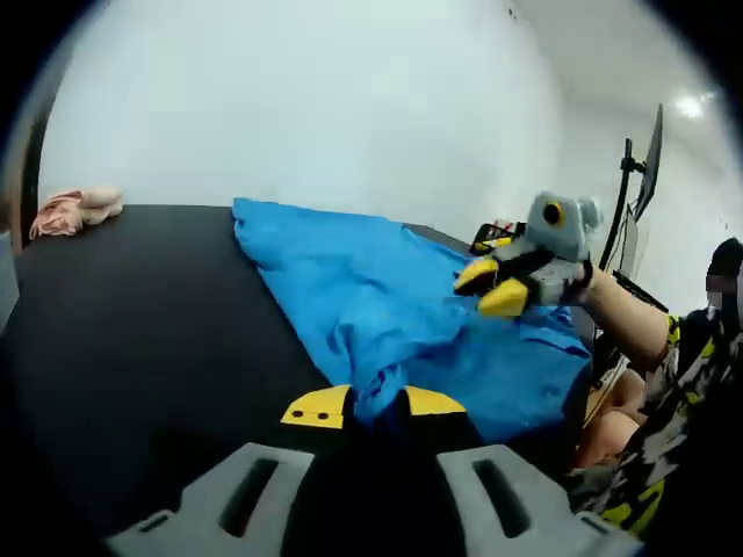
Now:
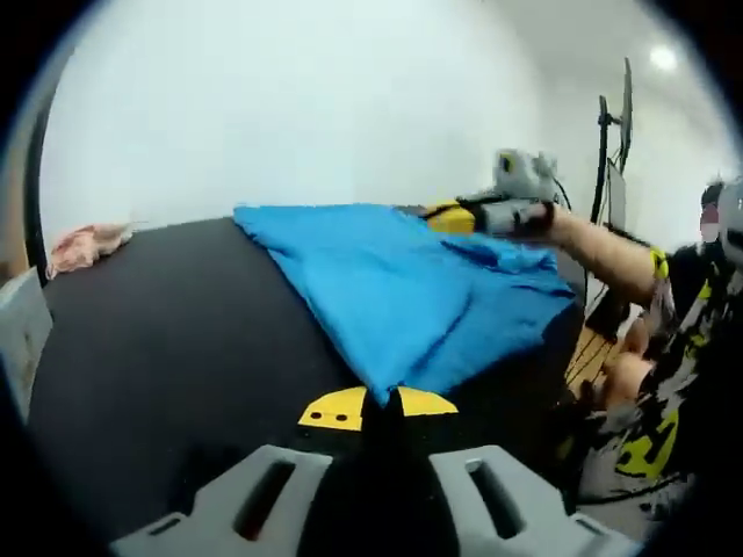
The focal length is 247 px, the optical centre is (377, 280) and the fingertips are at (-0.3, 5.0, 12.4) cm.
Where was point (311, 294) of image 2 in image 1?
[294, 306]
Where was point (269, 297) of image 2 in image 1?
[251, 302]
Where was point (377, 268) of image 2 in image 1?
[373, 290]
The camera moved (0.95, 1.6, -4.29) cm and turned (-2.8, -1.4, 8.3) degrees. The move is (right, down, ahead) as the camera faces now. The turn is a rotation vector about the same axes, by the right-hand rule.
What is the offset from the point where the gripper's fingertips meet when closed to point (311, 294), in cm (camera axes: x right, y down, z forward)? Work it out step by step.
In image 1: (294, 306)
Lens distortion: too large to triangulate
Depth by eye ≈ 20.1 cm
Right of the camera = (x − centre x) × depth ÷ focal length = (311 − 377) × 20.1 ÷ 247 = -5.4 cm
Down from the camera = (y − centre y) × depth ÷ focal length = (294 − 280) × 20.1 ÷ 247 = 1.1 cm
From the fingertips = (right, down, depth) − fingertips = (-5.4, 1.1, 20.1) − (-0.3, 5.0, 12.4) = (-5.1, -3.9, 7.7) cm
If I closed now, would that point be between the fingertips? no
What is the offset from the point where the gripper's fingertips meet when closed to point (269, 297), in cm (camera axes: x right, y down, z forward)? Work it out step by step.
In image 1: (251, 302)
Lens distortion: too large to triangulate
Depth by eye ≈ 20.4 cm
Right of the camera ≈ -9.5 cm
Down from the camera ≈ 1.5 cm
From the fingertips = (right, down, depth) − fingertips = (-9.5, 1.5, 20.4) − (-0.3, 5.0, 12.4) = (-9.2, -3.5, 8.0) cm
If I closed now, would that point be between the fingertips? no
